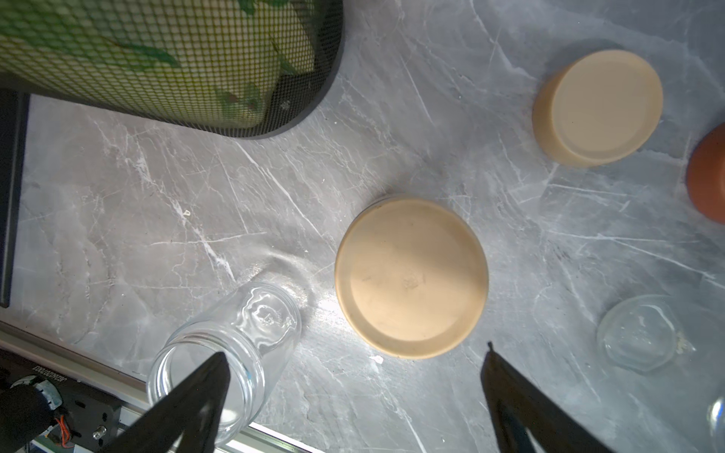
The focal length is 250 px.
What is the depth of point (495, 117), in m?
0.227
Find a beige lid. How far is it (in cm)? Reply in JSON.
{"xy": [412, 276], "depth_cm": 13.8}
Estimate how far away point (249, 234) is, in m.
0.269
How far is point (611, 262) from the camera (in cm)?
22.9
